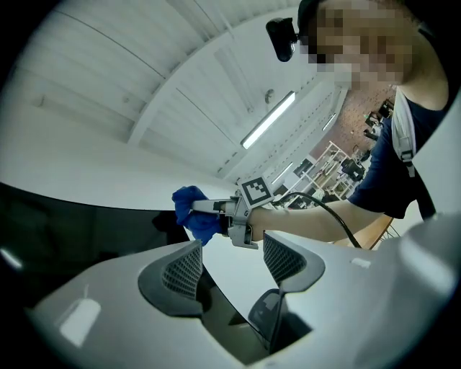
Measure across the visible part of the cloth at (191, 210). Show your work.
Real size ≈ 13.6 cm
Endpoints: (176, 190), (212, 236)
Size in the image = √((212 - 176)² + (236 - 190)²) = 58 px
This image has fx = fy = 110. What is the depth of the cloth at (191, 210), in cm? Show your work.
Distance from the camera = focal length × real size / size in the image = 110 × 13.6 / 58 = 25.8 cm
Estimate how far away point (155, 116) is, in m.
0.894
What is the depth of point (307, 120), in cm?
296.7
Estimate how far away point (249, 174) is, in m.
3.335
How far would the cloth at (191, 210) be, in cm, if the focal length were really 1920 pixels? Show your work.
Distance from the camera = focal length × real size / size in the image = 1920 × 13.6 / 58 = 450.2 cm
